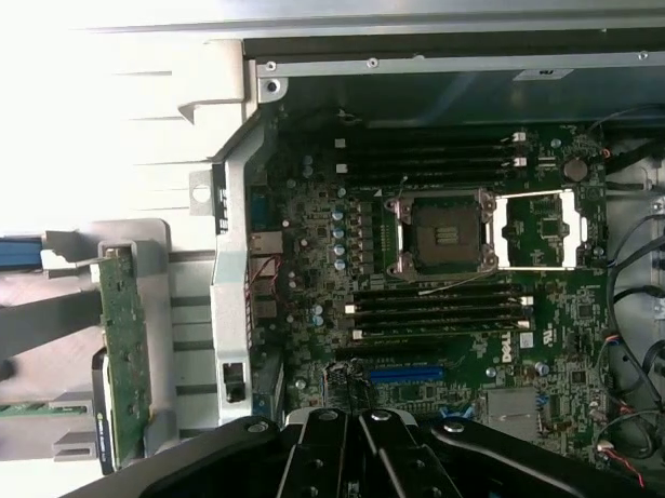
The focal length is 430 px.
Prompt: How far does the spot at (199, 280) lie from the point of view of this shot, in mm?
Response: Looks like 373 mm.

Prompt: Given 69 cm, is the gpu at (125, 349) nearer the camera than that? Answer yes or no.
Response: yes

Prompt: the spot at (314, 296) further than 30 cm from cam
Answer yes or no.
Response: yes

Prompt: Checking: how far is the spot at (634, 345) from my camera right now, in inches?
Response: Close to 15.0 in.

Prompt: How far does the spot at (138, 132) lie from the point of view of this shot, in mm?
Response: It's 368 mm away.

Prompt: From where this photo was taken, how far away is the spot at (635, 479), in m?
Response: It's roughly 0.360 m from the lens.

